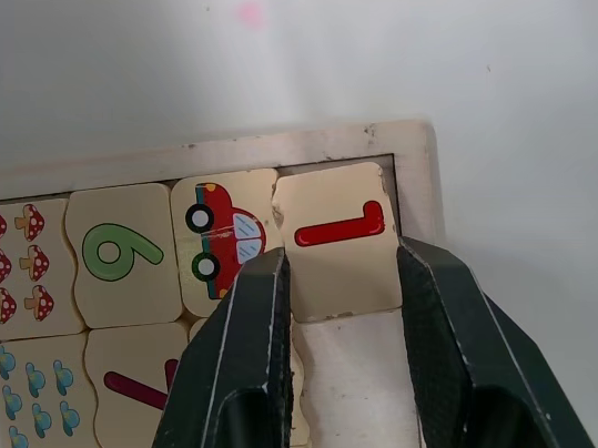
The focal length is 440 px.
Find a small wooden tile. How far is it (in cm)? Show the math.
Location: (223, 221)
Opposite edges: (178, 249), (280, 237)
Span in pixels = √((280 − 178)² + (249 − 237)²) = 103 px
Physical span ≈ 2.6 cm
Distance = focal length × physical span ÷ span in pixels = 440 × 2.6 ÷ 103 = 11.1 cm
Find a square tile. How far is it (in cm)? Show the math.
Location: (23, 257)
Opposite edges: (16, 204), (34, 337)
Span in pixels = √((34 − 16)² + (337 − 204)²) = 134 px
Physical span ≈ 3.6 cm
Distance = focal length × physical span ÷ span in pixels = 440 × 3.6 ÷ 134 = 11.8 cm
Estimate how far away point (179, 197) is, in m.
0.111
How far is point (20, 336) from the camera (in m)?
0.117
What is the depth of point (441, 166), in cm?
10.8
